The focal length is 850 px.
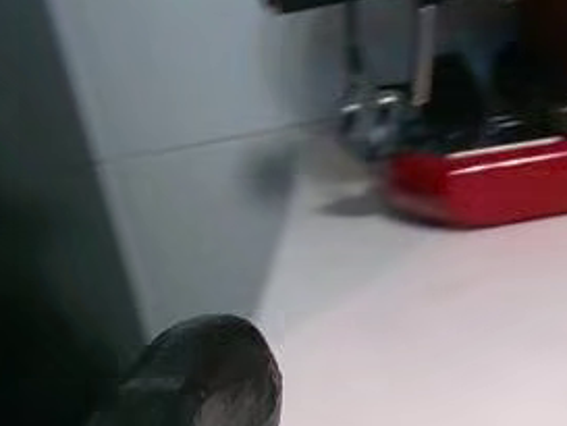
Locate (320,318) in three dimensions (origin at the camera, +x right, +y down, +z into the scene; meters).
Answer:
(0.018, 0.051, 0.398)

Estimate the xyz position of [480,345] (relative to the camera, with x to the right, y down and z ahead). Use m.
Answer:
(0.079, 0.054, 0.327)

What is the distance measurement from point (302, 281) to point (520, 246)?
0.399 ft

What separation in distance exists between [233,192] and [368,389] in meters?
0.450

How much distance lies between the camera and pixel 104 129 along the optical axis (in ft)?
2.438

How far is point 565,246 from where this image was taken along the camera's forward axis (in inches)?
16.84

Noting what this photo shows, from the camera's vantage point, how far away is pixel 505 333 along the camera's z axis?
13.11 inches

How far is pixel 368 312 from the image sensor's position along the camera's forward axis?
39.4 centimetres

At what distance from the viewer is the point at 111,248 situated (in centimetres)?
66.4

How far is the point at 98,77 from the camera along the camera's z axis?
28.82 inches

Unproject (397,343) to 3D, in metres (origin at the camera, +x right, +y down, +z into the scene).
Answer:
(0.048, 0.056, 0.349)

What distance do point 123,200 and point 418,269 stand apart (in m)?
0.380

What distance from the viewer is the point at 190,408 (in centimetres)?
7.6

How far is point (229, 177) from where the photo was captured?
2.438 feet

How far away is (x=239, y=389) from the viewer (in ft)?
0.299
